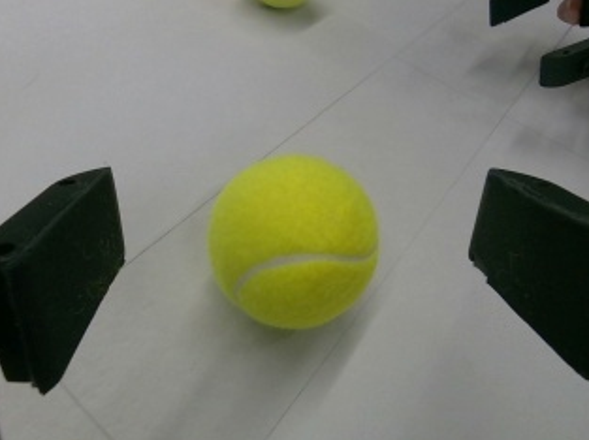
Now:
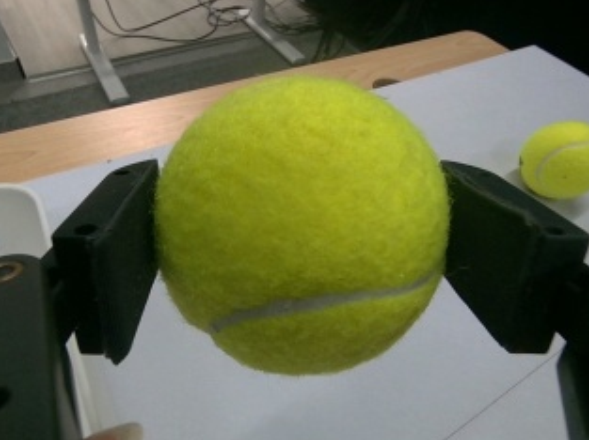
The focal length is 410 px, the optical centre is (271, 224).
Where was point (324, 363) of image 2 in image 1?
moved
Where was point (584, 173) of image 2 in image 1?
out of view
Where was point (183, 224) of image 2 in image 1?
moved
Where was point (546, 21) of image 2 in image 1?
out of view
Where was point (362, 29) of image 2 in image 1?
out of view
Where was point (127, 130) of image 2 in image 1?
out of view
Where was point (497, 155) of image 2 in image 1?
out of view
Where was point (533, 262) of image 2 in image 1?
on the gripper
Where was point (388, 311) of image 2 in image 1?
moved
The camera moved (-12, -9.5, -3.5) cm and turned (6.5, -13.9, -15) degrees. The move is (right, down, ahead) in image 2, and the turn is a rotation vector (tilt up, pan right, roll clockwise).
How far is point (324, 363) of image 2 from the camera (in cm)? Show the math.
Match in image 1: it moved, so can't triangulate
Depth ≈ 8.6 cm
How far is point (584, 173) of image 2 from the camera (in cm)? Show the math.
Match in image 1: out of view, so can't triangulate
Depth ≈ 32.8 cm
